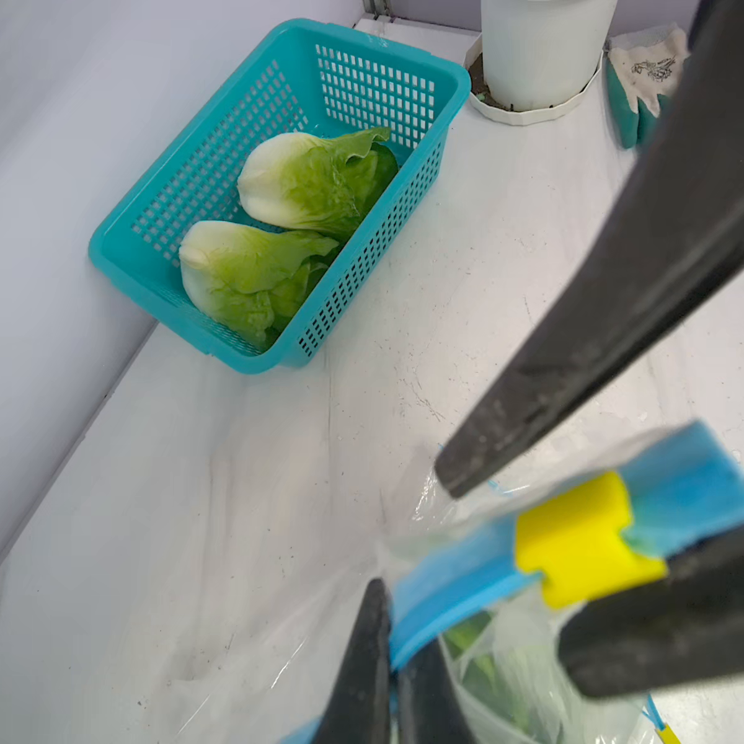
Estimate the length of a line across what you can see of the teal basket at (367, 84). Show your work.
Physical size ≈ 35.9 cm
Opposite edges: (176, 333), (388, 40)
Size in the image = sqrt((388 - 176)^2 + (333 - 40)^2) = 362 px
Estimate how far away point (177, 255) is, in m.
0.488
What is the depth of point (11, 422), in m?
0.425
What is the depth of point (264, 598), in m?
0.380
